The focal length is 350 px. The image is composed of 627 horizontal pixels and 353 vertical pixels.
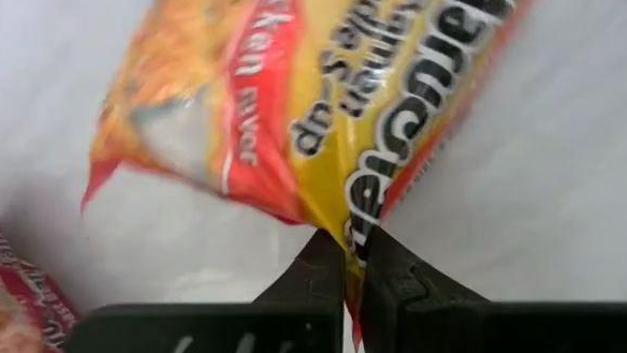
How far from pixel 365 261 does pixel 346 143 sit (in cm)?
2.8

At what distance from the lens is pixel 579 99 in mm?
112

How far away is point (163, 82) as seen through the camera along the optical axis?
8.6cm

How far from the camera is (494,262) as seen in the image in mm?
119

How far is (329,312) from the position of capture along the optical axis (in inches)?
1.43

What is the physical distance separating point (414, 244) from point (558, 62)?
0.077 m

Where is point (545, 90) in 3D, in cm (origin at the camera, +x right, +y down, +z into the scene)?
(7.7, -2.9, 11.4)

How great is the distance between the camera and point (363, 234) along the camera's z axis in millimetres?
79

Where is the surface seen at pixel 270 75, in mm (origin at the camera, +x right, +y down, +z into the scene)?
(-10, -23, 80)

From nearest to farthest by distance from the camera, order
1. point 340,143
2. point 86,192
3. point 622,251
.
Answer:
point 340,143 < point 622,251 < point 86,192

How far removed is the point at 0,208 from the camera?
0.167 m

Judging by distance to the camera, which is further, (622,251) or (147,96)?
(622,251)

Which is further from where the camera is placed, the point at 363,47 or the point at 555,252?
the point at 555,252

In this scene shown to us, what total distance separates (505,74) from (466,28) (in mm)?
51

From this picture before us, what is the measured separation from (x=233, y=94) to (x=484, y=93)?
0.284ft

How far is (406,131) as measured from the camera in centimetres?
7.6

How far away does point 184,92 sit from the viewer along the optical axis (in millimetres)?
84
